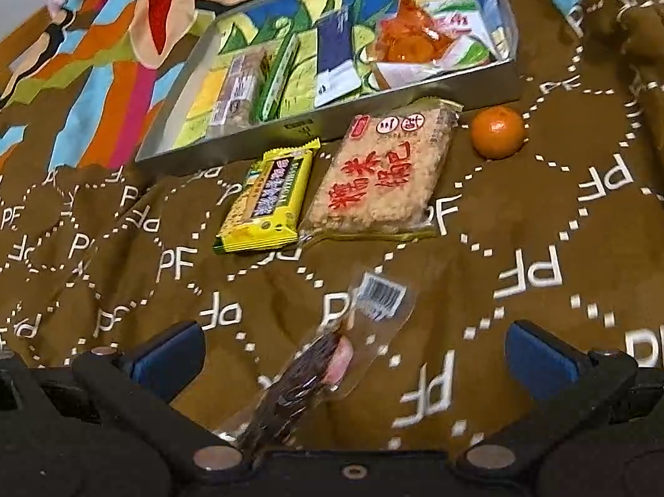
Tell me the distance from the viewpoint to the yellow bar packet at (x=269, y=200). 12.1 in
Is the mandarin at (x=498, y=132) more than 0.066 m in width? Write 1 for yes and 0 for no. 0
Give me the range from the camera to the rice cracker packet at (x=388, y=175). 10.7 in
